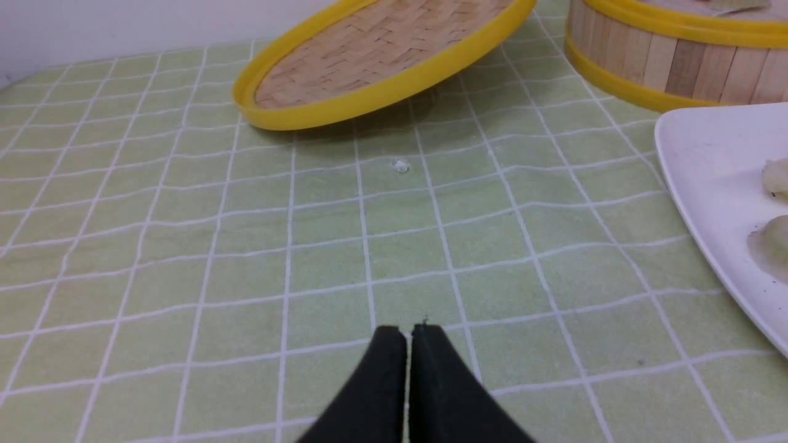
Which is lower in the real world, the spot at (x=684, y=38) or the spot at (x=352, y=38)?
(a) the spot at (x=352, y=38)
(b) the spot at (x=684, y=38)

(a)

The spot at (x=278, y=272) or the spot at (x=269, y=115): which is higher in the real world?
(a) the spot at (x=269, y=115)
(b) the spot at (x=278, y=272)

(a)

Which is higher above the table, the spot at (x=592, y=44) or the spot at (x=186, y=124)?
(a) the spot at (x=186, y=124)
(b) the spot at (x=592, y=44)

(b)

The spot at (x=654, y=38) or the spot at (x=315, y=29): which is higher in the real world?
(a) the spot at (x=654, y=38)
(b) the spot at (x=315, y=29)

(a)

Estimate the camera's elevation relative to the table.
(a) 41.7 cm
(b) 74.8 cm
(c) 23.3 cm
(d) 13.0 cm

(c)

